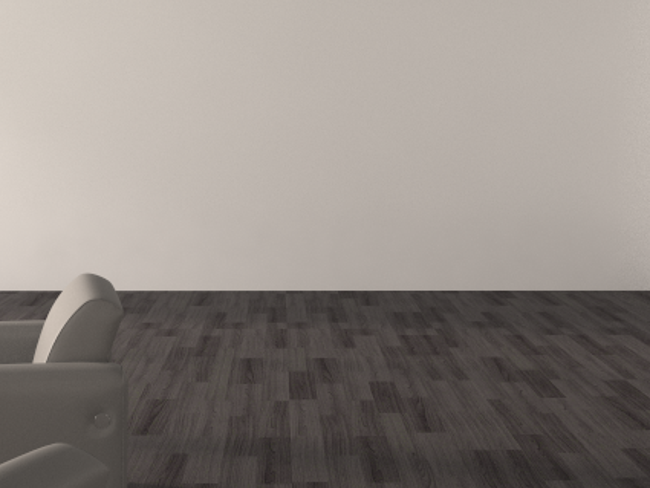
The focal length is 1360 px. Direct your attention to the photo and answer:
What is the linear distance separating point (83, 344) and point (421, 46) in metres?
6.05

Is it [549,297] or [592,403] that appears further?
[549,297]

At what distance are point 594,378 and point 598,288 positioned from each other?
335cm

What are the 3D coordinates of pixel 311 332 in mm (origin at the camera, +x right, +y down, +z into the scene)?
(-74, 495, 7746)

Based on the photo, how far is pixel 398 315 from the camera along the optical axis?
841 centimetres

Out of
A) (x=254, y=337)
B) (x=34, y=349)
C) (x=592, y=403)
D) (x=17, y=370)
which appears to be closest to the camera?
(x=17, y=370)

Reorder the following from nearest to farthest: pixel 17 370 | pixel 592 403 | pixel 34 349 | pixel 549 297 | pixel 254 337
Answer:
pixel 17 370, pixel 34 349, pixel 592 403, pixel 254 337, pixel 549 297

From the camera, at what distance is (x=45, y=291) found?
9507 mm

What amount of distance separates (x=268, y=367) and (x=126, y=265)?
10.2 feet

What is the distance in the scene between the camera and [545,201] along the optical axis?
960 cm

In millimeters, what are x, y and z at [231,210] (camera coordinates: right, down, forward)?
(-648, -239, 9530)

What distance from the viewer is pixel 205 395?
602cm

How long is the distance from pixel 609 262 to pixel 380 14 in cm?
241

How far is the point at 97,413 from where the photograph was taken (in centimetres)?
368

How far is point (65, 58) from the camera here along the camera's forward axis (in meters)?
9.39

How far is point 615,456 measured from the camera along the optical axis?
16.2ft

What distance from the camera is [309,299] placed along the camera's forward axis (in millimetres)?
9164

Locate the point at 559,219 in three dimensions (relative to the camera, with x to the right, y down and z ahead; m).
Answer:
(1.67, -0.17, 9.61)

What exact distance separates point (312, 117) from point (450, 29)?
115 centimetres

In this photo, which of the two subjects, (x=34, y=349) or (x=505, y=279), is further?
(x=505, y=279)

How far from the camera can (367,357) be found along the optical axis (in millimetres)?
6965

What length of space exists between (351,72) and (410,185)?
2.96 ft
